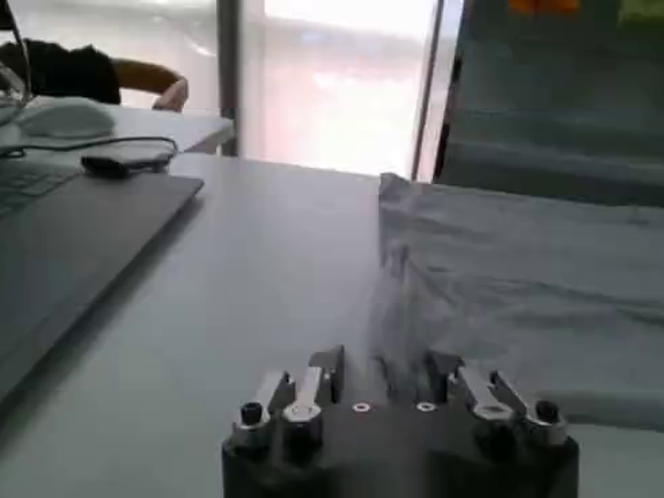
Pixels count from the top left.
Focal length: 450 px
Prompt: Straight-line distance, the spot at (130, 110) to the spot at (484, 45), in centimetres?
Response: 98.0 centimetres.

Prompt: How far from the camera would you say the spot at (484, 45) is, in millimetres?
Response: 1235 millimetres.

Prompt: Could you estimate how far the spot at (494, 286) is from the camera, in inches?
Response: 11.7 inches.

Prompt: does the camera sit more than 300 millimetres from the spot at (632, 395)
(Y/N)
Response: N.

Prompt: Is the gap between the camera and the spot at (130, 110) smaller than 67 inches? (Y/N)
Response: Y.

